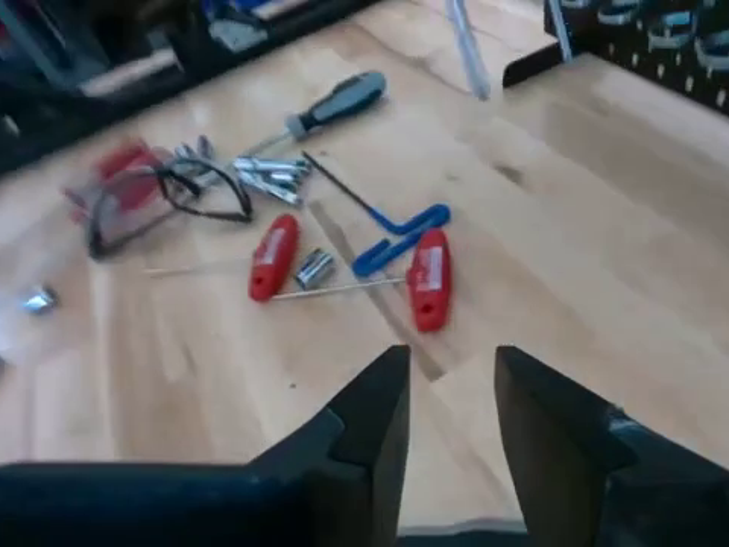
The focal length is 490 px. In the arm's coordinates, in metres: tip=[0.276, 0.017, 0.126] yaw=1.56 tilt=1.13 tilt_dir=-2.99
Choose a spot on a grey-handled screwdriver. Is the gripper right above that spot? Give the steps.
Grey-handled screwdriver: at (356, 93)
Where the gripper would land: (534, 530)
Gap right in the picture ~ -0.097 m
Gap up in the picture ~ 0.367 m
Picture right, in the arm's axes = (cos(yaw), sin(yaw)) = (cos(1.56), sin(1.56)) = (0.011, 1.000)
Picture up, in the arm's axes = (-sin(yaw), cos(yaw)) = (-1.000, 0.011)
Move = gap right * picture right + gap up * picture up = -0.097 * (0.011, 1.000) + 0.367 * (-1.000, 0.011) = (-0.368, -0.093) m
New position = tip + move = (0.276, 0.017) + (-0.368, -0.093) = (-0.092, -0.076) m
Distance to move = sqrt((-0.368)**2 + (-0.093)**2) = 0.380 m
Lined up (within 0.02 m)? 0.380 >= 0.02, so no
